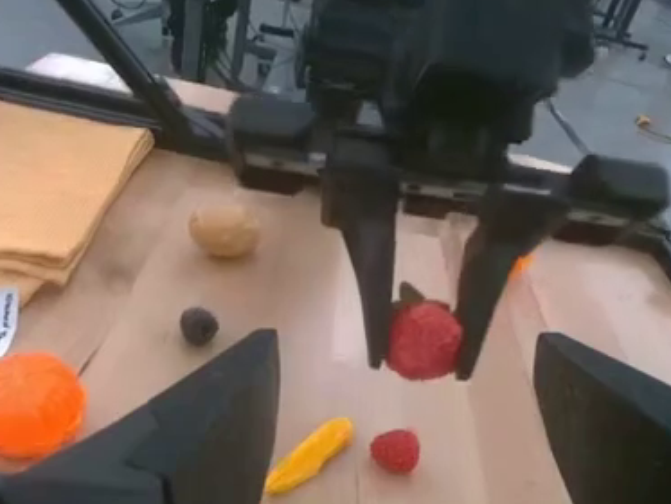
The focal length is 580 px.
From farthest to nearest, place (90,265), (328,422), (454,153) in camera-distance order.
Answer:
1. (90,265)
2. (328,422)
3. (454,153)

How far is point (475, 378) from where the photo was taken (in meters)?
0.397

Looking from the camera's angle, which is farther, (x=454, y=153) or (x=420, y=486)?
(x=420, y=486)

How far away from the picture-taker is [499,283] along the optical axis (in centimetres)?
24.1

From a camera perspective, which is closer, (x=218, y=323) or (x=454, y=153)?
(x=454, y=153)

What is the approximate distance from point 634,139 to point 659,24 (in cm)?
228.4

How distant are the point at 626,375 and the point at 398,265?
406 mm

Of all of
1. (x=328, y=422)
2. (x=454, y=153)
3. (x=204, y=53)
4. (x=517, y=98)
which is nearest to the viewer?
(x=517, y=98)

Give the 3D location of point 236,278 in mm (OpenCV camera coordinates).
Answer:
(-73, 20, 432)

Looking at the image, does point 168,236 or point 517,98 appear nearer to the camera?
point 517,98

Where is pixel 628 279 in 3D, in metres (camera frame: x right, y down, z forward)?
(0.285, 0.027, 0.554)

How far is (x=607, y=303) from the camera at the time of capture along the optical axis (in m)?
0.509

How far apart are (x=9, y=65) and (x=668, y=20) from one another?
586.9 cm

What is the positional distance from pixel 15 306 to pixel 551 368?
344mm

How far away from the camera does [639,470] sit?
0.070 m

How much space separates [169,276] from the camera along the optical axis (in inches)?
16.40

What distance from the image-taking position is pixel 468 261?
25.3 centimetres

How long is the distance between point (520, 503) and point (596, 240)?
0.506 feet

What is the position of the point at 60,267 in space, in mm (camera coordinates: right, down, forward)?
(-176, 10, 374)

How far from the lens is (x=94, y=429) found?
11.96 inches

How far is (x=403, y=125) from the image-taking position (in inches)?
9.68

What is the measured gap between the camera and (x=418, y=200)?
262 millimetres

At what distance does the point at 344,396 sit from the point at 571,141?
3.375 metres
